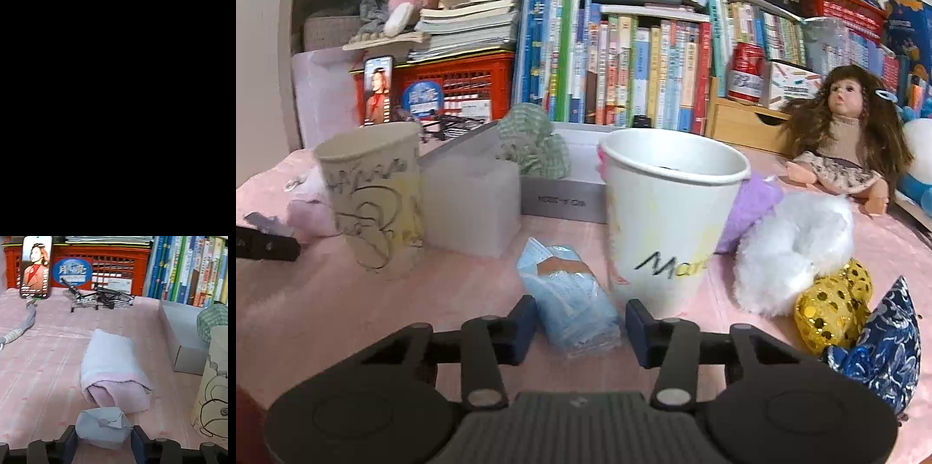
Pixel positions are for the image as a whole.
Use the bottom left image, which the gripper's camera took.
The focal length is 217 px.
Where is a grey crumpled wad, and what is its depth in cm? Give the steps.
Location: (104, 427)
Edges: (104, 407), (104, 448)
Size in pixels = 448 − 407 = 41 px
Actual size ≈ 2.6 cm
Distance from the camera = focal length × actual size ÷ size in pixels = 217 × 2.6 ÷ 41 = 13.8 cm
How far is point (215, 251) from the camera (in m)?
0.48
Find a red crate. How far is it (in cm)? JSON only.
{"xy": [107, 268], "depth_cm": 49.4}
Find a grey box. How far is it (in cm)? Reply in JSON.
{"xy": [185, 334], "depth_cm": 36.0}
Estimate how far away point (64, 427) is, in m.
0.18
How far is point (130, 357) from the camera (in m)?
0.20
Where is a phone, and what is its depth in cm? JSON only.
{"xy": [36, 266], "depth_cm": 44.8}
